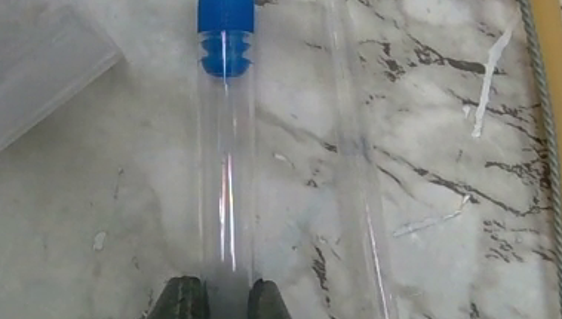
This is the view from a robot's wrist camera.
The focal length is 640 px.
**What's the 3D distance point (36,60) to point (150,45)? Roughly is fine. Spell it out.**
twenty-seven millimetres

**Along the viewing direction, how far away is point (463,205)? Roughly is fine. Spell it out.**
one hundred fifty-three millimetres

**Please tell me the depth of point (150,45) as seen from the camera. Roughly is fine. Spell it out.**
one hundred fifty-one millimetres

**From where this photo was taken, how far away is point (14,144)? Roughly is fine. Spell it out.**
one hundred forty-nine millimetres

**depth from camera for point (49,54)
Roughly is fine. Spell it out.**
one hundred fifty millimetres

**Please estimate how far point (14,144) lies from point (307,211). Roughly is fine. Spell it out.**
seventy-one millimetres

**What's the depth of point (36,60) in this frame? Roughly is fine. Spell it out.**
one hundred forty-nine millimetres

